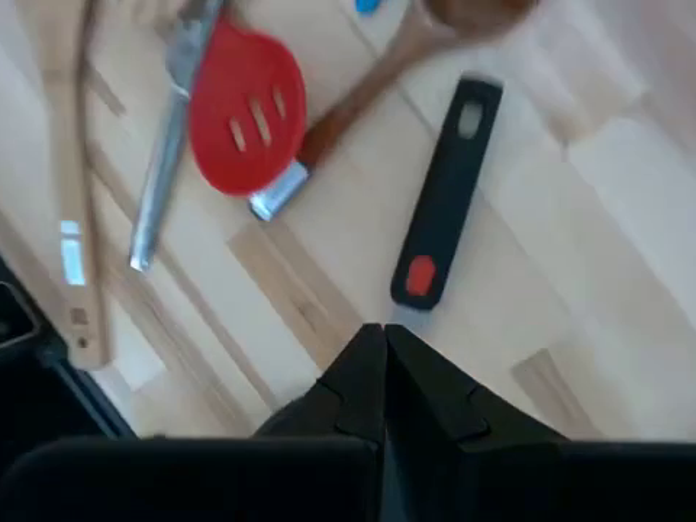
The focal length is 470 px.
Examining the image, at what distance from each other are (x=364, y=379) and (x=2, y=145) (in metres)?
0.333

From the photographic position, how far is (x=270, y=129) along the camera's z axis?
9.37 inches

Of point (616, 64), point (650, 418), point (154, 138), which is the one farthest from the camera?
point (154, 138)

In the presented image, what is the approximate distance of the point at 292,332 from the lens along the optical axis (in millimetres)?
279

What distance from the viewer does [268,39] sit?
0.232 m

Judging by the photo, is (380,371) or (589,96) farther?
(589,96)

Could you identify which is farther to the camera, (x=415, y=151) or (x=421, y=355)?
(x=415, y=151)

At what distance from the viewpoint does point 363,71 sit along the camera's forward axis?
0.245 meters

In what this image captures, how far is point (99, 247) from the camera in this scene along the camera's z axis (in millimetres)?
298

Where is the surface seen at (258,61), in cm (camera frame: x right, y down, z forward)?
(-4.5, -10.1, 23.7)

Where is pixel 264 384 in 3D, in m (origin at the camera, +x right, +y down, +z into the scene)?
(-0.052, 0.077, 0.290)

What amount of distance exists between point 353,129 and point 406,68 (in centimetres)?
4.0

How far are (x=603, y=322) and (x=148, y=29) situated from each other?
0.294 m

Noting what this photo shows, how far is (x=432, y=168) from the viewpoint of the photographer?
0.758 feet

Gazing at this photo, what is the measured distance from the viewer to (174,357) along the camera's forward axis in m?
0.300

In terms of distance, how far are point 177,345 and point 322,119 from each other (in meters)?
0.168

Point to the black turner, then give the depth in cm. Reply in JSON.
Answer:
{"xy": [444, 192], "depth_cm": 22.9}

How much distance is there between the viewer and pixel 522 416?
0.064 metres
